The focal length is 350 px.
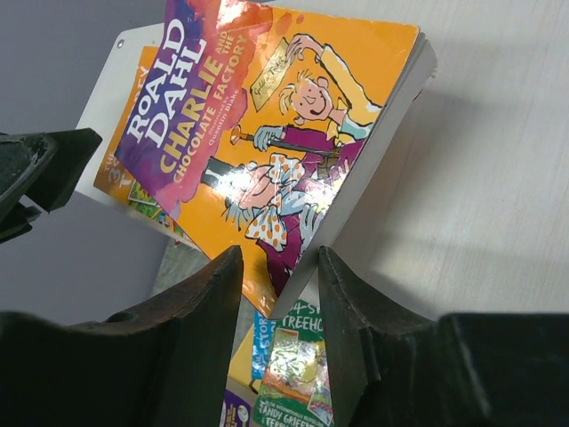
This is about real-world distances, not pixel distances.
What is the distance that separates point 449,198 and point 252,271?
0.301 feet

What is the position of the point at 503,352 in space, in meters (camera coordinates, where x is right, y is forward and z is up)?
(0.019, 0.031, -0.013)

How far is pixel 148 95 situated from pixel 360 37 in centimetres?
16.2

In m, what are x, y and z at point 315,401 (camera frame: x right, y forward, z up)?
(0.030, 0.449, -0.246)

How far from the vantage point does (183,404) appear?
73 millimetres

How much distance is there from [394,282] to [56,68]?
71.9cm

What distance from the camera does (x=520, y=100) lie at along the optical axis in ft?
0.481

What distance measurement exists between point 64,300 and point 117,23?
0.560 metres

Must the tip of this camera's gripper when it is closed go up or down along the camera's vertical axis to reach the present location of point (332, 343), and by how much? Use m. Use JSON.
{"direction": "down", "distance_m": 0.018}

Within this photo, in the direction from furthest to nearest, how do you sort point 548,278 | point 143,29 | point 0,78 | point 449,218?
1. point 0,78
2. point 143,29
3. point 449,218
4. point 548,278

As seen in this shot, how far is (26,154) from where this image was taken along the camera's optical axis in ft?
0.676

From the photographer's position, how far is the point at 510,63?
153mm

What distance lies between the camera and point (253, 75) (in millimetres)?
176

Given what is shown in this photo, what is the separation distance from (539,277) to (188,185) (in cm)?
16.6

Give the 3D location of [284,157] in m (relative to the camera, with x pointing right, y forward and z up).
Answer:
(-0.003, 0.154, 0.024)

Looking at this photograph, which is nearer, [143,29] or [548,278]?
[548,278]

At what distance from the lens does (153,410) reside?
0.064 m

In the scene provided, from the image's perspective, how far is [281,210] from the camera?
14.9 cm

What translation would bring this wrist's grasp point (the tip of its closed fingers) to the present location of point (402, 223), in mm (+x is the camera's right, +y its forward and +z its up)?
(56, 11, 13)

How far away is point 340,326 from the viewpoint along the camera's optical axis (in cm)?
8.0

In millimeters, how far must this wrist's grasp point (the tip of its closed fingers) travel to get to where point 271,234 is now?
9

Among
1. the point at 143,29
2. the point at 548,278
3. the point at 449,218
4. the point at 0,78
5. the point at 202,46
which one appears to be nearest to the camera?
the point at 548,278

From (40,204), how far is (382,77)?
271mm

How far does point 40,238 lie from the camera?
2.088 feet

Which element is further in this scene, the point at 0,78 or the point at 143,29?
the point at 0,78

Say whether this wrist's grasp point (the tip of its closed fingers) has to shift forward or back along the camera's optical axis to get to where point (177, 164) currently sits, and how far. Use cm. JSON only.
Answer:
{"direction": "forward", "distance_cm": 5.5}

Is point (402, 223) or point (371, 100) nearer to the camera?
point (371, 100)
